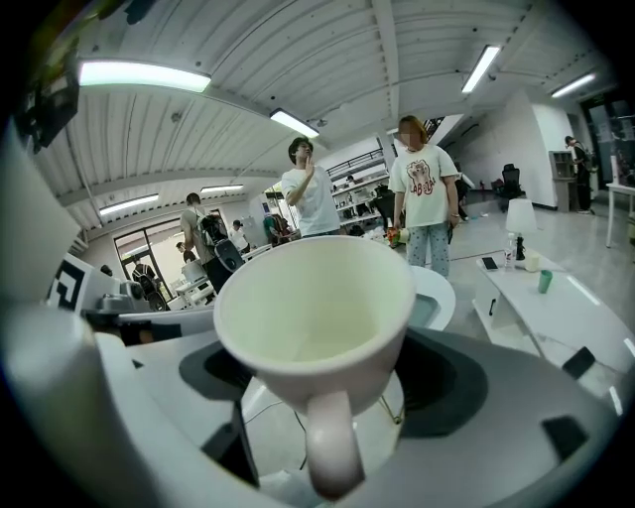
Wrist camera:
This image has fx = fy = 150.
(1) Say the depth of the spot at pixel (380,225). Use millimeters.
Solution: Approx. 3790 millimeters
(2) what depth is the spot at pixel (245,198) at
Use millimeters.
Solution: Approx. 5213 millimeters
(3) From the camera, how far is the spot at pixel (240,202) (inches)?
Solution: Approx. 199.3 inches
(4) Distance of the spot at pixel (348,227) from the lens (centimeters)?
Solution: Approx. 400.1 centimeters
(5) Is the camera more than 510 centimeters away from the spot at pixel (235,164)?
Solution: No
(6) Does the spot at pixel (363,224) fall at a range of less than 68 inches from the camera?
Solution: No
